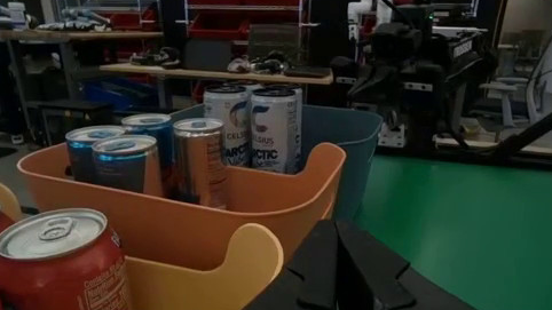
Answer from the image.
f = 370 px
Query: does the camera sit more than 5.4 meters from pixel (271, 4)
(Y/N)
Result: N
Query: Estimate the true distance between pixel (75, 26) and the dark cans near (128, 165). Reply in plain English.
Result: ~3.95 meters
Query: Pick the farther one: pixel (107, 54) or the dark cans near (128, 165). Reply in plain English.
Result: Pixel (107, 54), it's more distant.
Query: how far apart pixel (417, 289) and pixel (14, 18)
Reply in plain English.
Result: Around 4.43 meters.
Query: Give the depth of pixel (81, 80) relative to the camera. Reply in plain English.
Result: I'd estimate 3.49 meters.
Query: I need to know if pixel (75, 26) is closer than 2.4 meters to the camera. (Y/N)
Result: N
